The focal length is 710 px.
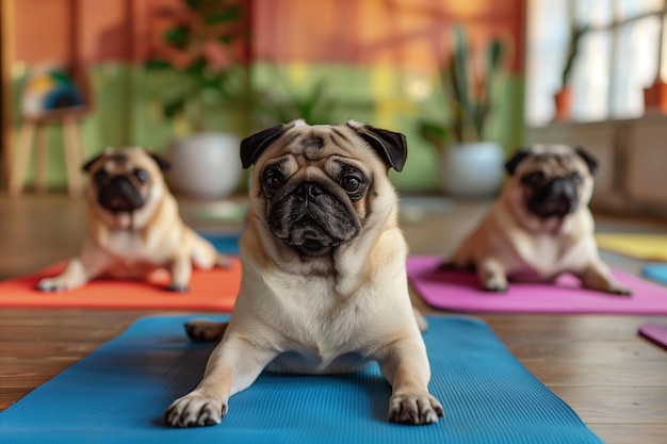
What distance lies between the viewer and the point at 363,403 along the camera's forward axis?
1.56m

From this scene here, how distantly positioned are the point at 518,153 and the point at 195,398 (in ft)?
7.36

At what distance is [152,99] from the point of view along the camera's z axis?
9273mm

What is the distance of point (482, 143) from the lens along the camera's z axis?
8.75 m

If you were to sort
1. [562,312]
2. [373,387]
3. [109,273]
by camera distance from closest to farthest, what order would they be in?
[373,387] → [562,312] → [109,273]

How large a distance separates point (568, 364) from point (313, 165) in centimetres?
95

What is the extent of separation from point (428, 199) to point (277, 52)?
2759 millimetres

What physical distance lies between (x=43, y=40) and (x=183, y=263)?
724cm

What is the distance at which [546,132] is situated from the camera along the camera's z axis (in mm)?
8844

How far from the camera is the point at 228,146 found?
8.77m

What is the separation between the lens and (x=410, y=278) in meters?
3.39

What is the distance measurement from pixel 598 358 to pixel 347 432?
101cm

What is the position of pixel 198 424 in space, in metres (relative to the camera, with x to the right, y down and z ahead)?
(-0.26, 0.40, 1.38)

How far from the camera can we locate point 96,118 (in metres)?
9.38

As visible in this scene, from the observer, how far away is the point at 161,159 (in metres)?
3.22

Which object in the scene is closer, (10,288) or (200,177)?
(10,288)

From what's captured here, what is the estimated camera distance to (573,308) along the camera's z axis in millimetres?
2736

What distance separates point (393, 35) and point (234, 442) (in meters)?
8.52

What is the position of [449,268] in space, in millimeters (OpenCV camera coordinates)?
(590, 239, 3607)

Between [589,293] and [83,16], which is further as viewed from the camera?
[83,16]

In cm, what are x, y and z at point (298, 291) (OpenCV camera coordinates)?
(-8, 16, 168)

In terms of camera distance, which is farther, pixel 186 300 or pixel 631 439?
pixel 186 300

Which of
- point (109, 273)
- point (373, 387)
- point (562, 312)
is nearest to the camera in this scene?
point (373, 387)
